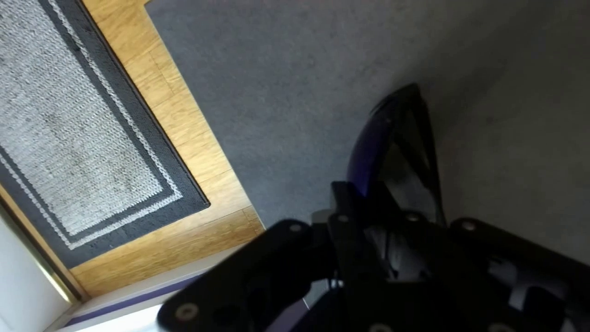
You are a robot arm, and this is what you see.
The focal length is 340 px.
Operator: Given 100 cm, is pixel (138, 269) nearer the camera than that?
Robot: no
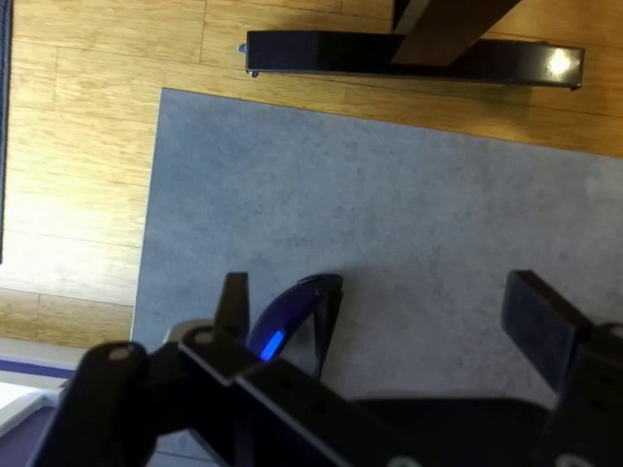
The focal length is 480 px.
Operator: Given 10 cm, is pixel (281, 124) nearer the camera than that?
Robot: no
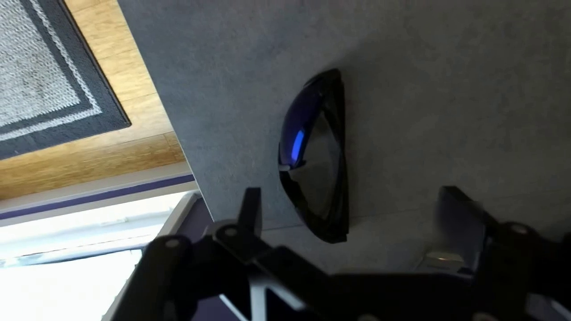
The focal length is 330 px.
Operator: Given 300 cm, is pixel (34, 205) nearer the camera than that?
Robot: yes
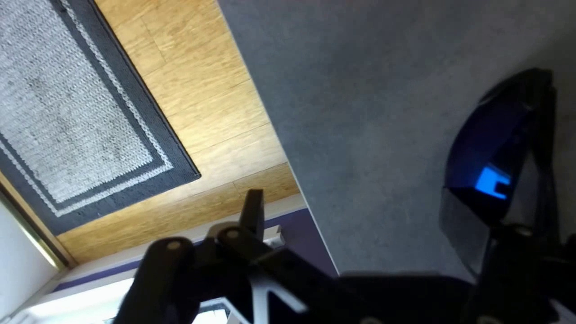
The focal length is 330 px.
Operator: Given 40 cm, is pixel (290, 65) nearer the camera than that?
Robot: yes
